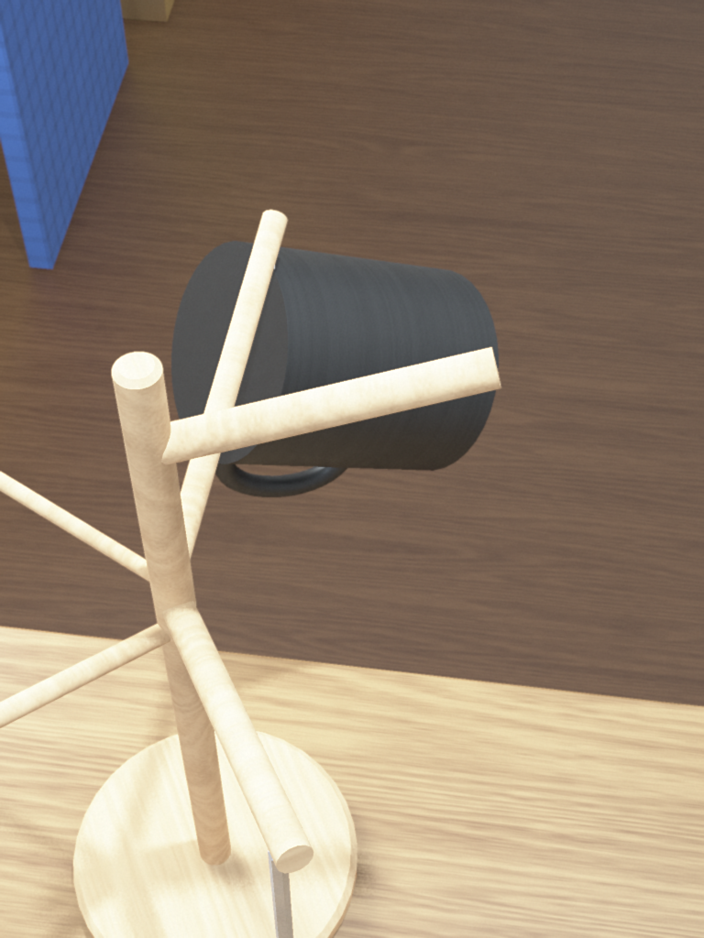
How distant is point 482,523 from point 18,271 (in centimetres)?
74.3

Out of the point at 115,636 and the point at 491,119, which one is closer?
the point at 115,636

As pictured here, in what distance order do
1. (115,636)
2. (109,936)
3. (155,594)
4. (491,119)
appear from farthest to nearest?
(491,119), (115,636), (109,936), (155,594)

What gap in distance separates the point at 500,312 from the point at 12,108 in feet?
2.218

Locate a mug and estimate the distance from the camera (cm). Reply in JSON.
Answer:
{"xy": [330, 344], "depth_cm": 56.7}

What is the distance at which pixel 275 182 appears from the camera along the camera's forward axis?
2.130 metres

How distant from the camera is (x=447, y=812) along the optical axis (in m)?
0.697

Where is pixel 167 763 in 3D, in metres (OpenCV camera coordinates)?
(-0.087, 0.139, 0.697)

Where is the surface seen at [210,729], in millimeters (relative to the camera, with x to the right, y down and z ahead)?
(-55, 101, 575)

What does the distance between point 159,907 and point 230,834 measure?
0.045 meters

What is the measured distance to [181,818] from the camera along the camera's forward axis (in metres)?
0.679

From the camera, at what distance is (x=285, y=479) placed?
2.196ft

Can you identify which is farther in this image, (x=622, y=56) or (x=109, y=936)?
(x=622, y=56)

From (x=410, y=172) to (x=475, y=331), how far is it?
157.7cm

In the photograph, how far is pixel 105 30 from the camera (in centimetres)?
215.2

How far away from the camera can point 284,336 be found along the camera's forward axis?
558mm

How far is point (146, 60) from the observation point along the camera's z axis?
7.575 feet

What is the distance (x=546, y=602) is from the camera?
1681mm
